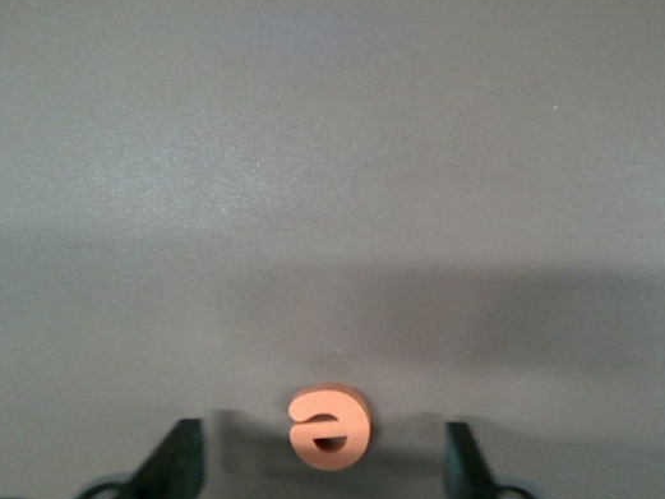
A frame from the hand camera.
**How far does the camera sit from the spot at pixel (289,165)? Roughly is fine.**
The depth is 16 cm.

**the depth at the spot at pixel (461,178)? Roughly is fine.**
It's about 15 cm away.

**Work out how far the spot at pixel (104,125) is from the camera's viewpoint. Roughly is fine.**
Estimated at 17 cm.

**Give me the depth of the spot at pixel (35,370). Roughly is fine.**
The depth is 17 cm.

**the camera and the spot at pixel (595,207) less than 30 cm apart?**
Yes.

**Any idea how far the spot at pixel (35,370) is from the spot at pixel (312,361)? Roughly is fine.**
They're about 10 cm apart.

